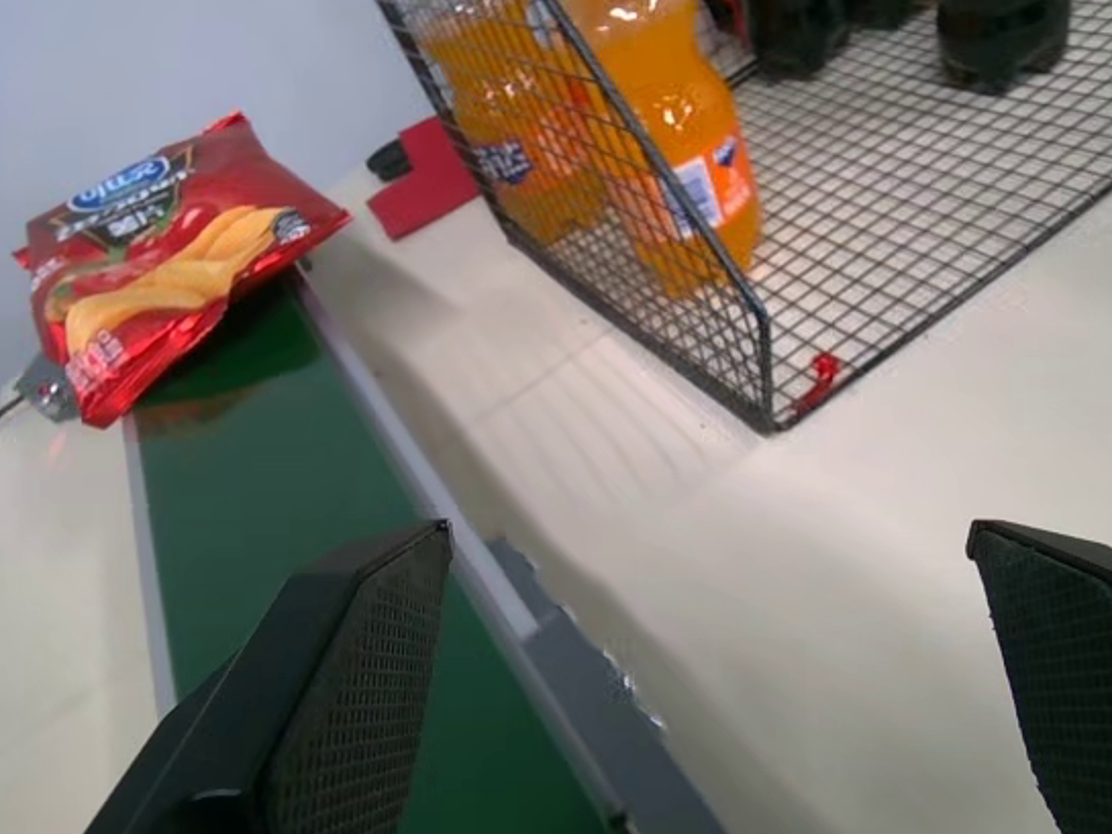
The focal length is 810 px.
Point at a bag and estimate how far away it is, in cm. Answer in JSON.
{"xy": [139, 262], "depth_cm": 37.3}
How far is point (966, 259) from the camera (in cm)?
31.9
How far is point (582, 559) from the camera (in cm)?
29.3
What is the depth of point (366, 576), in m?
0.078
